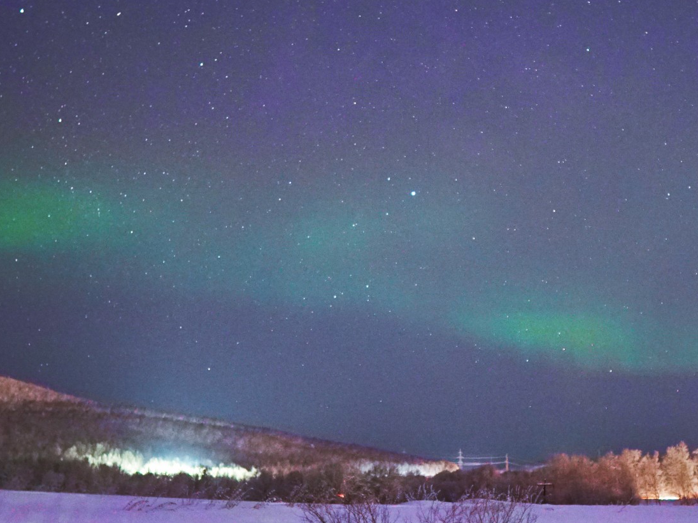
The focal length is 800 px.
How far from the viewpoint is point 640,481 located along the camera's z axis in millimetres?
29592

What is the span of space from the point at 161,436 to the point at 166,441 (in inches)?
39.9

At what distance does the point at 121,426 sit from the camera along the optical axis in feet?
131

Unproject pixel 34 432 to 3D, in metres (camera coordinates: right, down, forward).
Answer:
(-12.48, 6.81, 32.95)

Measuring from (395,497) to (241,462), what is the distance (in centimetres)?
1815

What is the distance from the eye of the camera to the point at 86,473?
76.7 ft

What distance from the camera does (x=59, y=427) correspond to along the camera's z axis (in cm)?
3532

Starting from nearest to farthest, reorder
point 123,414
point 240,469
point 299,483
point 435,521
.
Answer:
point 435,521 < point 299,483 < point 240,469 < point 123,414

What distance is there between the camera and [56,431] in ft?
113

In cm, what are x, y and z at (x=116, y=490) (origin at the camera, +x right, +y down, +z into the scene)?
(-569, 565, 2022)

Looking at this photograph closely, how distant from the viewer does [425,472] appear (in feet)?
139

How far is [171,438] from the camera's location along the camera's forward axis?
40.4 m

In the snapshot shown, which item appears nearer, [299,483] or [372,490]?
[372,490]

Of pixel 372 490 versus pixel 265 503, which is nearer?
pixel 265 503

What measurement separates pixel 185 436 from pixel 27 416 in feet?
26.9

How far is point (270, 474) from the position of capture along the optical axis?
2848 cm

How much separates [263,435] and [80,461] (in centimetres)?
2333

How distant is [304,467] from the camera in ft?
121

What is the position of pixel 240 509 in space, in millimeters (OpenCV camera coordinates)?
(-1860, 4304, 14055)

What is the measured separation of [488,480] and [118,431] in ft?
64.5

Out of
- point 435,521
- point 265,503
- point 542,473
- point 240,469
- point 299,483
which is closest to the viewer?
point 435,521

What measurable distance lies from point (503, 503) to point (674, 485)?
87.7ft
